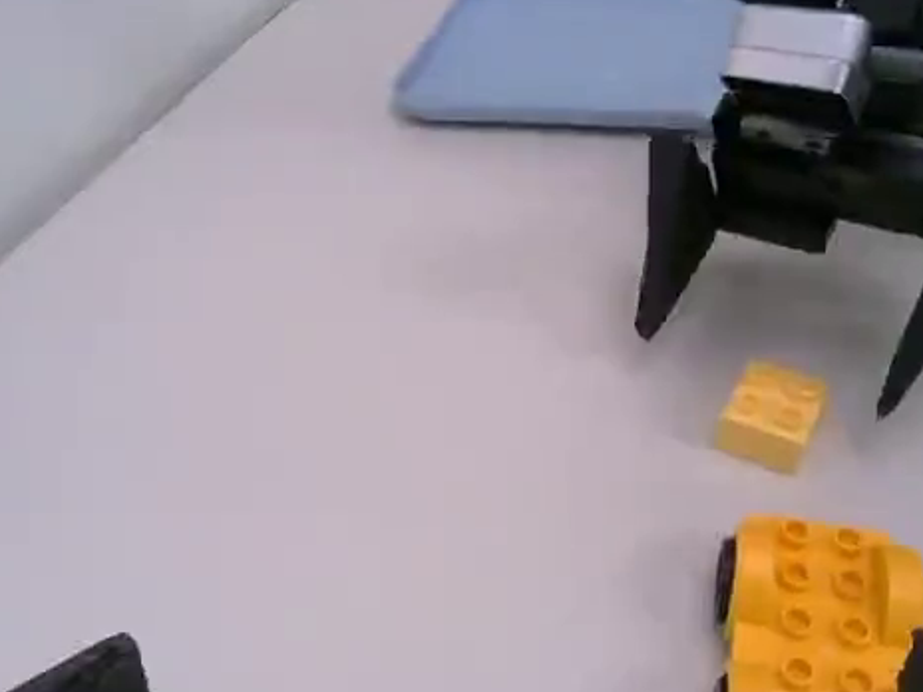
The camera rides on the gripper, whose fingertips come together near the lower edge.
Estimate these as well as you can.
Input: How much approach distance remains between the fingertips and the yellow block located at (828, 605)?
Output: 0.110 metres
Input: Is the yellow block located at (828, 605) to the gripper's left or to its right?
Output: Right
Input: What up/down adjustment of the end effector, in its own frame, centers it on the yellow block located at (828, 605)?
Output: Down: 0.087 metres
